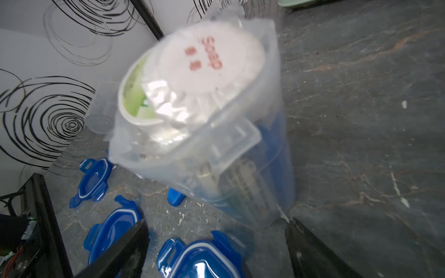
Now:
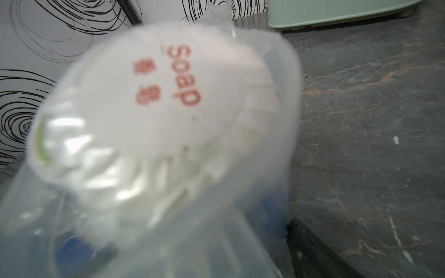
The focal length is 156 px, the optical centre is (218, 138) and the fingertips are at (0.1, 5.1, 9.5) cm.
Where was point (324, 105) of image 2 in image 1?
[334, 79]
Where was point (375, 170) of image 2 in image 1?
[381, 133]
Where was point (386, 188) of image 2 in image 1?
[390, 148]
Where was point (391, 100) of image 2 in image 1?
[403, 66]
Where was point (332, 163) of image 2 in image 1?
[340, 131]
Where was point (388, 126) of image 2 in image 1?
[398, 92]
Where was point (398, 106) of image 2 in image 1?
[409, 72]
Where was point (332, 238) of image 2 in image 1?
[337, 192]
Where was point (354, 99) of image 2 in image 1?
[365, 69]
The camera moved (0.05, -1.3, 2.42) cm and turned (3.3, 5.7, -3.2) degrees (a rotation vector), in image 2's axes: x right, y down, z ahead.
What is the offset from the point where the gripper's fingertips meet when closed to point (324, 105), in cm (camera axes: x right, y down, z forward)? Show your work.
Same point in image 1: (334, 79)
Lens distortion: small
With the camera's turn undone = (334, 79) rotated by (-3.3, -5.7, 3.2) degrees = (312, 98)
Disparity in x = 312 − 324 = -12 px
Pixels from centre = 312 − 218 = 94 px
Depth = (focal length × move right − pixels from centre × move ahead) ÷ disparity = (156 × 0.05 − 94 × 2.42) ÷ (-12) = (7.8 − 227.48) ÷ (-12) = -219.68 ÷ (-12) = 18.3 cm
Right of the camera ≈ 12.6 cm
Down from the camera ≈ -3.6 cm
Offset = (right, down, depth) − fingertips = (12.6, -3.6, 18.3) − (0.1, 5.1, 9.5) = (12.5, -8.7, 8.8) cm
Between the fingers? no
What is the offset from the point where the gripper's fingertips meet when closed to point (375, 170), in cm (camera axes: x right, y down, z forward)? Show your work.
Same point in image 1: (381, 133)
Lens distortion: small
With the camera's turn undone = (381, 133) rotated by (-3.3, -5.7, 3.2) degrees = (351, 150)
Disparity in x = 351 − 375 = -24 px
Pixels from centre = 351 − 218 = 133 px
Depth = (focal length × move right − pixels from centre × move ahead) ÷ disparity = (156 × 0.05 − 133 × 2.42) ÷ (-24) = (7.8 − 321.86) ÷ (-24) = -314.06 ÷ (-24) = 13.1 cm
Right of the camera ≈ 13.3 cm
Down from the camera ≈ 2.5 cm
Offset = (right, down, depth) − fingertips = (13.3, 2.5, 13.1) − (0.1, 5.1, 9.5) = (13.2, -2.6, 3.6) cm
Between the fingers? no
